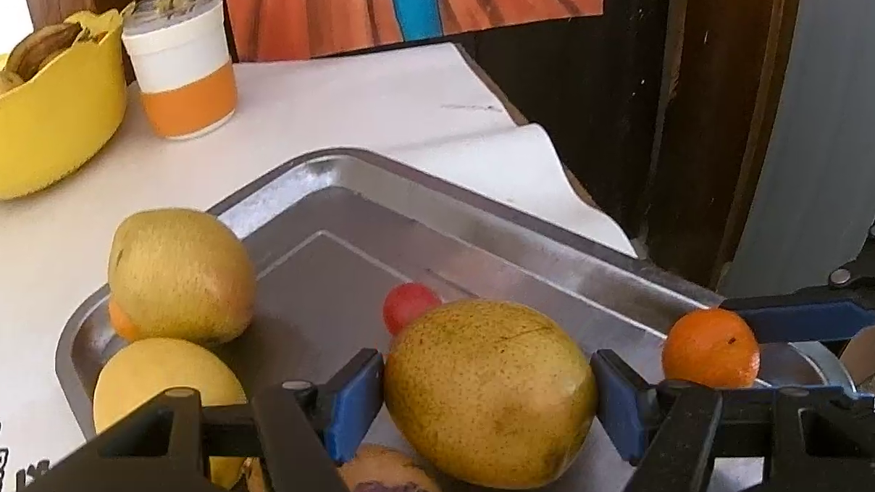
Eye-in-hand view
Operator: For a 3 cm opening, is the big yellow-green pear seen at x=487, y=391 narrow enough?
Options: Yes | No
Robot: No
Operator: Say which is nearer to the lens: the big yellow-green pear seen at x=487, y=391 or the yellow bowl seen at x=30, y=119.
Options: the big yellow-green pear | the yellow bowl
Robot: the big yellow-green pear
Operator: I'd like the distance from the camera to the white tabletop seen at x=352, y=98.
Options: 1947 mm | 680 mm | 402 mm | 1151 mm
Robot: 402 mm
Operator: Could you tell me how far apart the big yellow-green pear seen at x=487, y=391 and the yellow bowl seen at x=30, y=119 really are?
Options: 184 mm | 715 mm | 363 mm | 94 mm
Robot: 363 mm
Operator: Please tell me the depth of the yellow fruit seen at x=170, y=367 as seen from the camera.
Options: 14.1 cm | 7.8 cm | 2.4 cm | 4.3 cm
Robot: 14.1 cm
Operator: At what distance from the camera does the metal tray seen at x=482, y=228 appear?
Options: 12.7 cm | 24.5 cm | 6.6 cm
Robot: 24.5 cm
